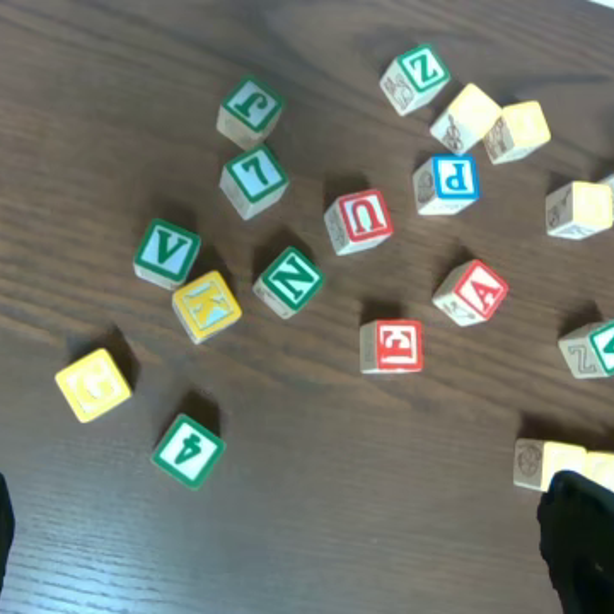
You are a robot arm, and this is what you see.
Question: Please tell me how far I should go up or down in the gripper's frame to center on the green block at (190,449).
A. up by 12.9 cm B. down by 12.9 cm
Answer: B

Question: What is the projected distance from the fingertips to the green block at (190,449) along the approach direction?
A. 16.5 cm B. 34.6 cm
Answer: A

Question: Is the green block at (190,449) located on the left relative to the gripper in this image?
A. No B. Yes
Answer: B

